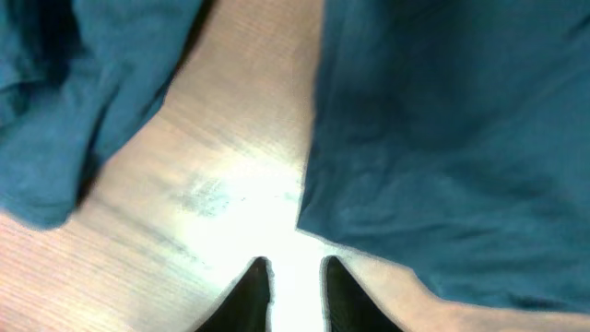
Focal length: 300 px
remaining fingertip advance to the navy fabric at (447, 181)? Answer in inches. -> 3.7
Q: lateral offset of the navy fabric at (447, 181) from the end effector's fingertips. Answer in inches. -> right: 3.7
